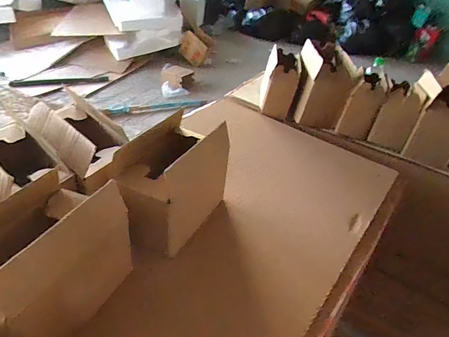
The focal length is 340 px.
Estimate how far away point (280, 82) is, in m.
1.19
